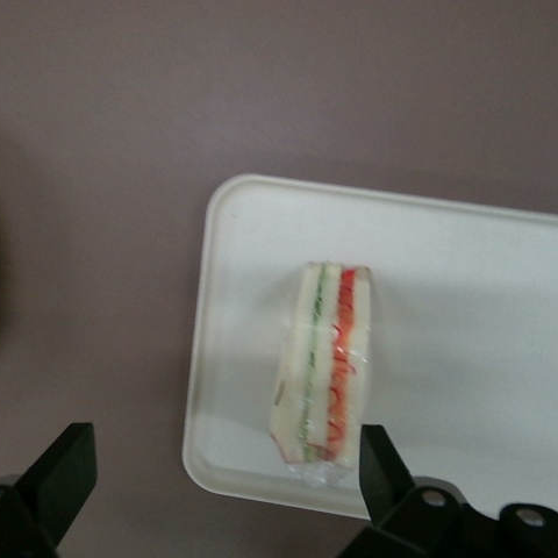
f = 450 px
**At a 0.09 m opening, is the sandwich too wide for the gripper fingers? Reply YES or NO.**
NO

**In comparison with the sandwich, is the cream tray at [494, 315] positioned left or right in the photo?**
right

